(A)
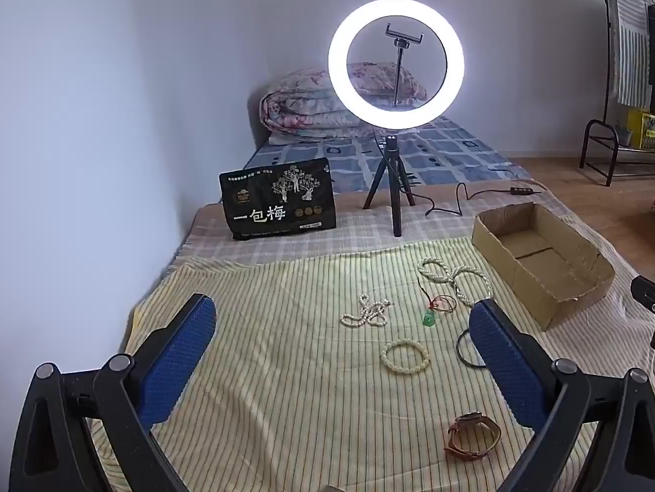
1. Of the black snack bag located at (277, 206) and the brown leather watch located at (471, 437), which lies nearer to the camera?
The brown leather watch
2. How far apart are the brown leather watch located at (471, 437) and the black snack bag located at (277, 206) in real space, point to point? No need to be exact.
54 centimeters
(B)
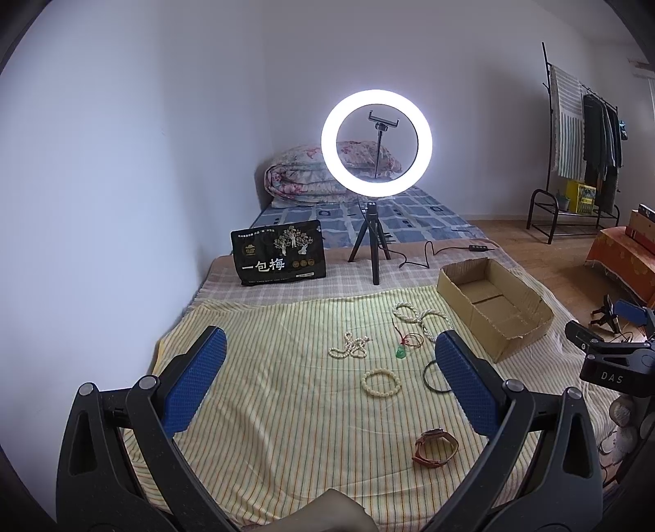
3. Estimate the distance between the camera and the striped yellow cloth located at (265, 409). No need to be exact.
33 centimeters
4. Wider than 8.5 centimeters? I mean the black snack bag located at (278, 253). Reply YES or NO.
YES
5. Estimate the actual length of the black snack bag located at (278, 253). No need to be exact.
24 centimeters
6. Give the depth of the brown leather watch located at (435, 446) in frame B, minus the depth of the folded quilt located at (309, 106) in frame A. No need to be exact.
-102 centimeters
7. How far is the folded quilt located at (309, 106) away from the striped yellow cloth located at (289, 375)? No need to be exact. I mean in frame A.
113 centimeters
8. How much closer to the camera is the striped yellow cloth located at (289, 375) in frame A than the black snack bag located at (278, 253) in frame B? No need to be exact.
28 centimeters
